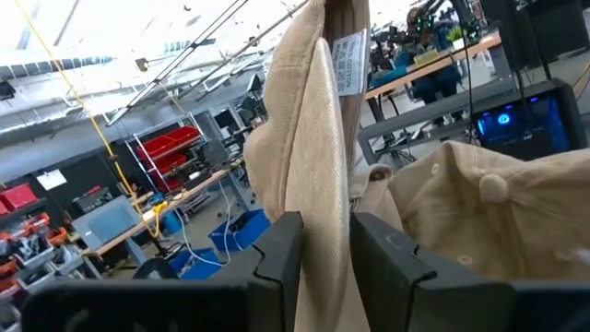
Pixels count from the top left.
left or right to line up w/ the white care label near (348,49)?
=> right
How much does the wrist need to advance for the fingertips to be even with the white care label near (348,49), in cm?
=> 3.7 centimetres
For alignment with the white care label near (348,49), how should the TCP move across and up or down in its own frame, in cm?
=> right by 1.1 centimetres / up by 5.9 centimetres
